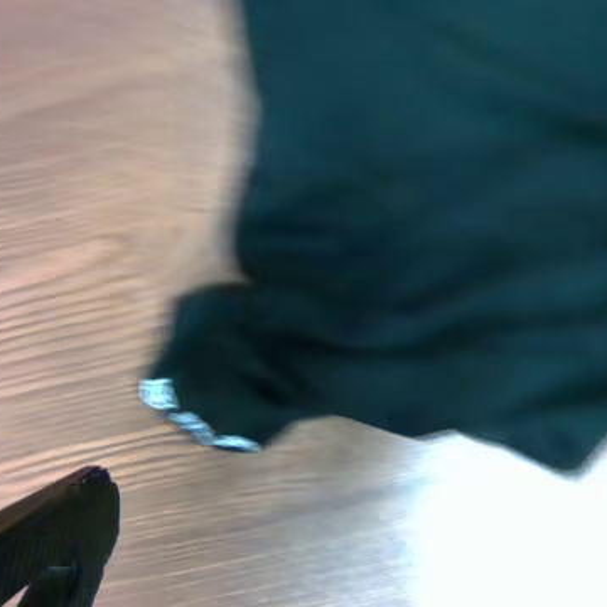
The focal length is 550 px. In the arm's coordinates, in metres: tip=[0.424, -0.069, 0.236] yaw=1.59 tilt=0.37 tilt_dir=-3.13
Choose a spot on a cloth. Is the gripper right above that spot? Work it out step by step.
Cloth: pixel (575, 186)
Spot straight below the gripper: (379, 326)
Error right in the image ≈ 0.118 m
Error up in the image ≈ 0.088 m
Image right, in the arm's axes = (cos(yaw), sin(yaw)) = (cos(1.59), sin(1.59)) = (-0.019, 1.000)
Image up, in the arm's axes = (-sin(yaw), cos(yaw)) = (-1.000, -0.019)
Move = error right × image right + error up × image up = 0.118 × (-0.019, 1.000) + 0.088 × (-1.000, -0.019) = (-0.090, 0.116) m
Target = tip + move = (0.424, -0.069) + (-0.090, 0.116) = (0.334, 0.047) m
Length of the move = √((-0.090)² + 0.116²) = 0.147 m
Lined up (within 0.02 m)? 0.147 ≥ 0.02, so no
